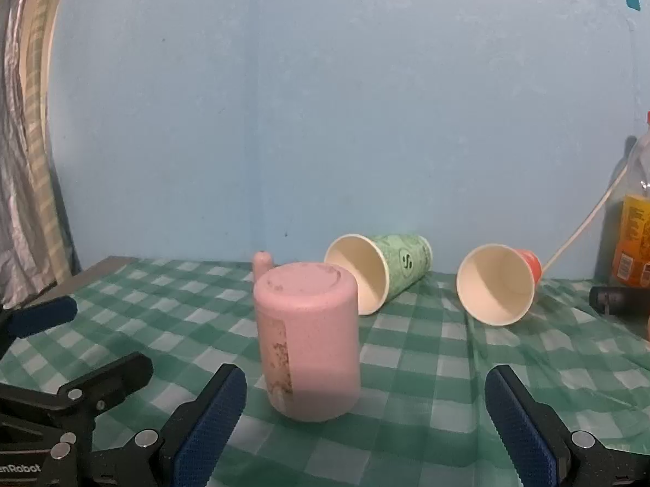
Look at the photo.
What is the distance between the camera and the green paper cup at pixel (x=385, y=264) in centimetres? About 32.3 centimeters
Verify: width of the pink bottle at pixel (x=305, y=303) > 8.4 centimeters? No
